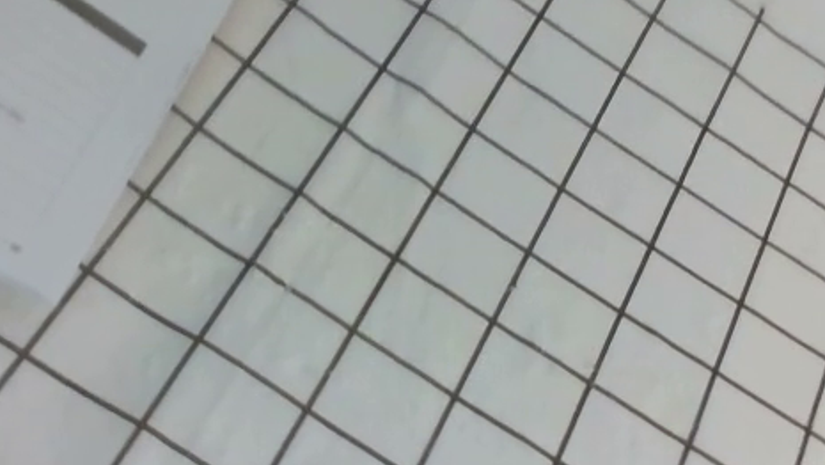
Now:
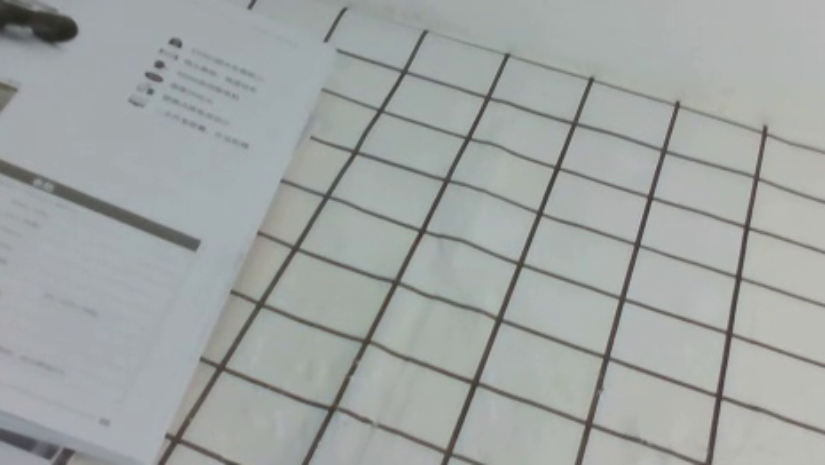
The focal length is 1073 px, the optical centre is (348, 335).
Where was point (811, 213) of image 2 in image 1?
[772, 124]
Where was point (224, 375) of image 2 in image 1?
[147, 205]
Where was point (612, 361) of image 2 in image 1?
[533, 257]
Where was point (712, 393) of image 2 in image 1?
[616, 307]
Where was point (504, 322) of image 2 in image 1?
[440, 194]
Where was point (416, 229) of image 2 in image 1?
[376, 65]
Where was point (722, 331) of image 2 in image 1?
[645, 242]
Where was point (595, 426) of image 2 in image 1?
[498, 325]
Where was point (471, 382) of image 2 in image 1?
[391, 256]
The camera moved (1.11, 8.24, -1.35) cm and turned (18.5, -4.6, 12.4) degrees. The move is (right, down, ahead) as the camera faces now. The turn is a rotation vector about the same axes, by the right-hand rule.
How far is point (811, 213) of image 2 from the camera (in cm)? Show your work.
Match in image 1: (772, 124)
Lens distortion: small
Without the rotation = (772, 124) rotated by (-18.5, 4.6, -12.4) degrees = (844, 373)
Shift in y = 373 - 213 = 160 px
Pixels from centre = 373 - 335 = 38 px
Depth = (focal length * move down - pixels from centre * move ahead) / shift = (1073 * 8.24 - 38 * (-1.35)) / 160 = (8841.52 - (-51.3)) / 160 = 8892.82 / 160 = 55.6 cm
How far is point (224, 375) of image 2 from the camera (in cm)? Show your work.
Match in image 1: (147, 205)
Lens distortion: small
Without the rotation = (147, 205) rotated by (-18.5, 4.6, -12.4) degrees = (247, 590)
Shift in y = 590 - 375 = 215 px
Pixels from centre = 590 - 335 = 255 px
Depth = (focal length * move down - pixels from centre * move ahead) / shift = (1073 * 8.24 - 255 * (-1.35)) / 215 = (8841.52 - (-344.25)) / 215 = 9185.77 / 215 = 42.7 cm
